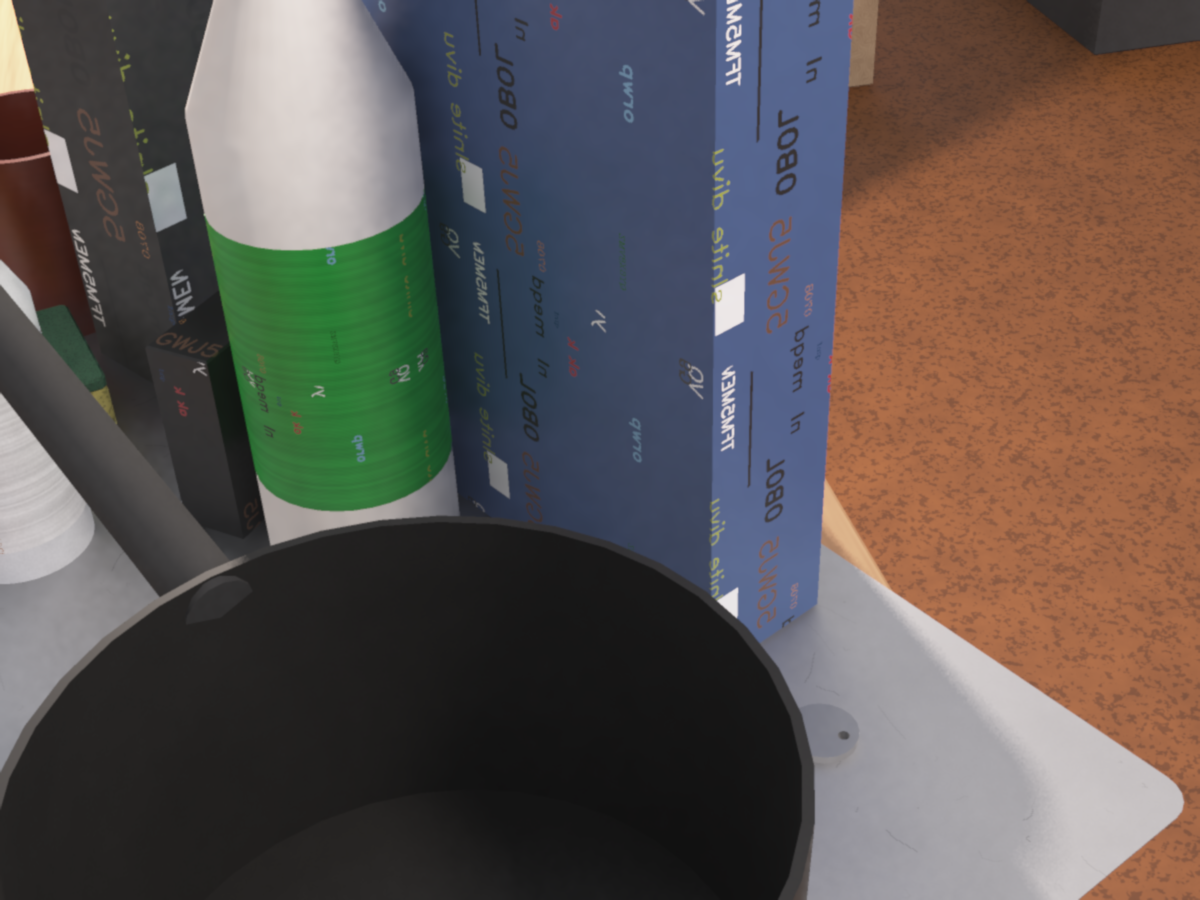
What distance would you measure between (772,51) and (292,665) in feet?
0.751

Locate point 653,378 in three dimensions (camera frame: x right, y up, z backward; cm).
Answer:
(1.7, 2.3, -53.1)

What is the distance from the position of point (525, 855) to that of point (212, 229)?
23.3 centimetres

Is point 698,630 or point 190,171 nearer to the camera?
point 698,630

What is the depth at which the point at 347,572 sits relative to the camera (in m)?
0.481

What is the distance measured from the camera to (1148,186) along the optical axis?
2.520m

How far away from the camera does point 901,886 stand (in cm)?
50.7

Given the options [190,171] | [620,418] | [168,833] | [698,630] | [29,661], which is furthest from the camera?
[190,171]

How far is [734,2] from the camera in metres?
0.440

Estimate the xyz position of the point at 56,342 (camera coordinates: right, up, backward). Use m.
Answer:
(-0.237, 0.047, -0.711)

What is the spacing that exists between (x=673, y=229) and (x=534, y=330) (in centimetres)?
9.9

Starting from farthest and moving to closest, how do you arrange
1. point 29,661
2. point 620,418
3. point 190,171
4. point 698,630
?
1. point 190,171
2. point 29,661
3. point 620,418
4. point 698,630

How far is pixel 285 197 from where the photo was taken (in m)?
0.526

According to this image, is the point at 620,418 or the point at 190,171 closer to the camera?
the point at 620,418

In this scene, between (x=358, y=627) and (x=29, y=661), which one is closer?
(x=358, y=627)

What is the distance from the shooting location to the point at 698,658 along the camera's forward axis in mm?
458

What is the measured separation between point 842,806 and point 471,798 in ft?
0.398

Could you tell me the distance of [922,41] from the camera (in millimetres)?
3002

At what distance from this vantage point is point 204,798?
1.612 ft

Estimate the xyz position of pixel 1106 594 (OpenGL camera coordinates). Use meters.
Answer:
(0.550, -0.157, -1.771)

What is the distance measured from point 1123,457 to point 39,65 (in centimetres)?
156.1

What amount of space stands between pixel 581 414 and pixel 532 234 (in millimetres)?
67

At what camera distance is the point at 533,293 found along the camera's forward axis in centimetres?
56.5
